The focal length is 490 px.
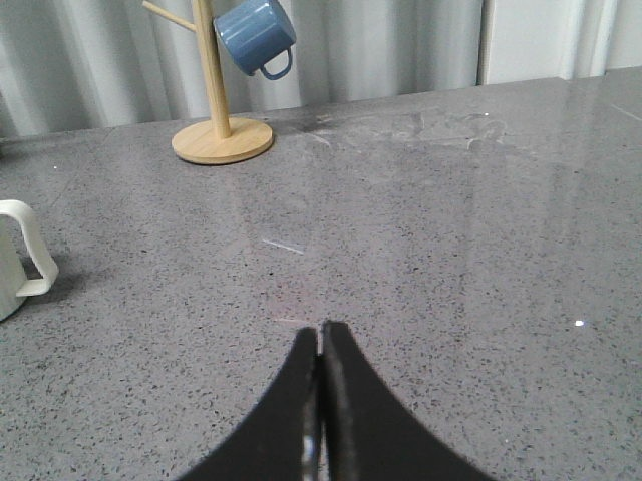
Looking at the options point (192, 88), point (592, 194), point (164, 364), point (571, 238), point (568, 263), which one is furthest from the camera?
point (192, 88)

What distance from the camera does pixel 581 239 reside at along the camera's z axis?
40.0 cm

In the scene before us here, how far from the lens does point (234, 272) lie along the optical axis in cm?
40.0

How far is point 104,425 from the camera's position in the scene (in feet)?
0.932

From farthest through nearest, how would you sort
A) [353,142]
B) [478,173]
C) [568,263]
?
1. [353,142]
2. [478,173]
3. [568,263]

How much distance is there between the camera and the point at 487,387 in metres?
0.285

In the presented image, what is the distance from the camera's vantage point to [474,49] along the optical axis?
0.748 m

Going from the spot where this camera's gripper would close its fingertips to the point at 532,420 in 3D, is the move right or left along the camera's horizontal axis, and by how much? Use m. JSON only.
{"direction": "right", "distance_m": 0.111}

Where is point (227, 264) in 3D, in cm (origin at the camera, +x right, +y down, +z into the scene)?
(-7.5, 2.9, 41.1)

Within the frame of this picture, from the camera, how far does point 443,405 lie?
278 mm

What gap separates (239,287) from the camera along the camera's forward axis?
1.255 feet

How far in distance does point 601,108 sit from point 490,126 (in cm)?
15.3

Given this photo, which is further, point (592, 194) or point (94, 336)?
point (592, 194)

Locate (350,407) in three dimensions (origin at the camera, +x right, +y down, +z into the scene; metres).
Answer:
(0.005, 0.028, 0.079)

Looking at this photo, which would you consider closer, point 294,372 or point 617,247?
point 294,372

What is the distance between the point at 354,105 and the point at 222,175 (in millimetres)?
265

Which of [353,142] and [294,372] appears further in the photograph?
[353,142]

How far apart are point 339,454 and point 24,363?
328 mm

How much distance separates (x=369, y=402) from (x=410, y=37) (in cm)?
73.8

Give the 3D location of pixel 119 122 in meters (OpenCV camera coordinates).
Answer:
(-0.294, -0.158, 0.739)

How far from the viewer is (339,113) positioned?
0.706 m

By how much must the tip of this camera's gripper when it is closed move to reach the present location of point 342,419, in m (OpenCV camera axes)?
(0.001, -0.002, -0.040)

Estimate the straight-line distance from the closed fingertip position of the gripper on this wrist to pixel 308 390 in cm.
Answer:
3.3

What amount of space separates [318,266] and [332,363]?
0.304m

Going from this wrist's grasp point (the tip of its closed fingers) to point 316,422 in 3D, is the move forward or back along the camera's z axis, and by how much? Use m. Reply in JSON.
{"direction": "back", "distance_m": 0.036}

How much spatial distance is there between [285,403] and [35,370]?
12.19 inches

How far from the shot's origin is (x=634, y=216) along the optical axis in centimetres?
42.2
